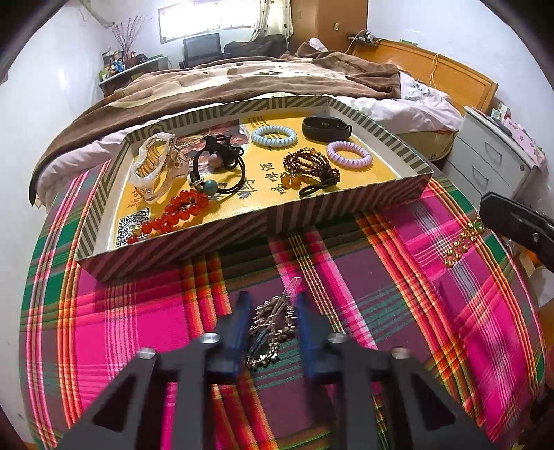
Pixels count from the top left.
1. the surface at (x=396, y=170) further than 0.1 m from cam
Return JSON.
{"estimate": true}
2. Measure the surface at (x=396, y=170) to the surface at (x=187, y=199), straight line. (in meters) Return JSON.
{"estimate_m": 0.229}
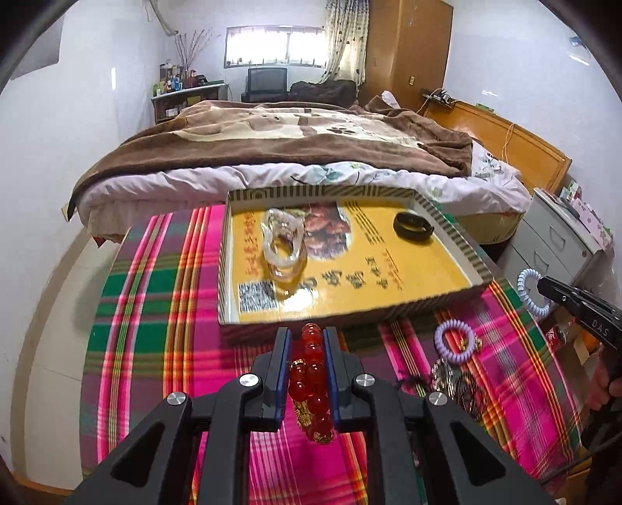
3. the surface at (x=175, y=219) further than 0.17 m from cam
Return JSON.
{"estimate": true}
4. Measure the surface at (x=175, y=219) to the surface at (x=385, y=348), straight line. (in meters) Return JSON.
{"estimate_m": 0.342}
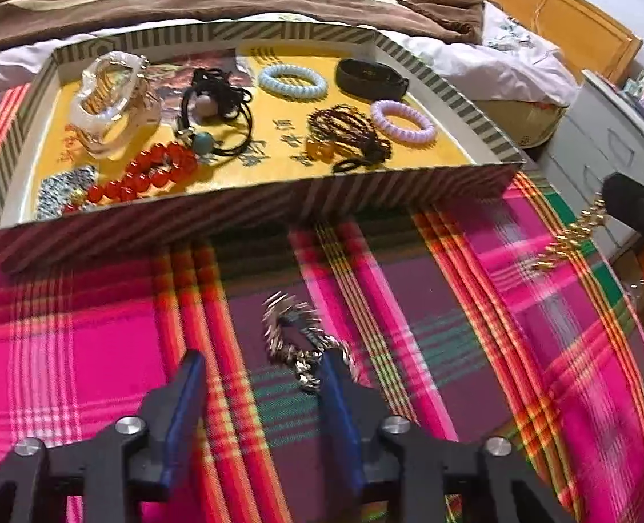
5. the surface at (x=206, y=309) further than 0.06 m from cam
Return JSON.
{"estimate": true}
6. Measure the surface at (x=98, y=301) to the surface at (x=515, y=314), straight line. (in meters) Return JSON.
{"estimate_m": 0.213}
